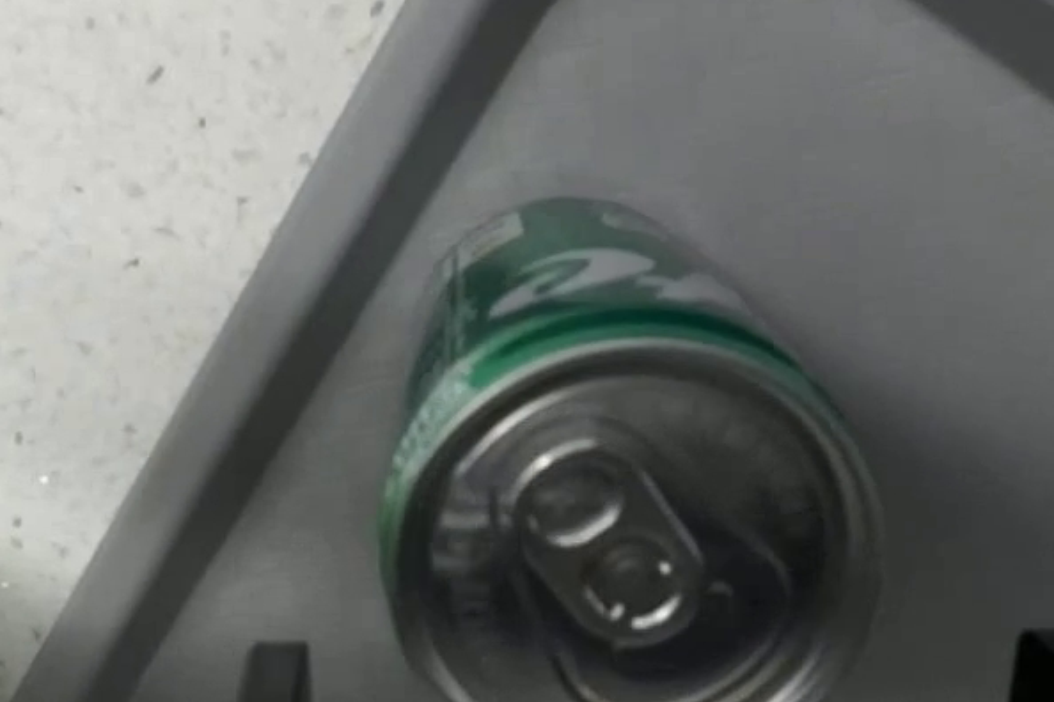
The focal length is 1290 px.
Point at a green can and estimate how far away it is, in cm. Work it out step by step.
Position in the image: (629, 500)
Endpoints: (421, 670), (779, 344)
Size in pixels = sqrt((779 - 421)^2 + (670 - 344)^2) = 484 px
Actual size ≈ 5.3 cm
Depth = focal length * actual size / size in pixels = 1290 * 5.3 / 484 = 14.1 cm
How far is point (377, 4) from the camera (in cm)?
22.0
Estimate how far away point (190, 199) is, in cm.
23.3
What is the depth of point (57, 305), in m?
0.24
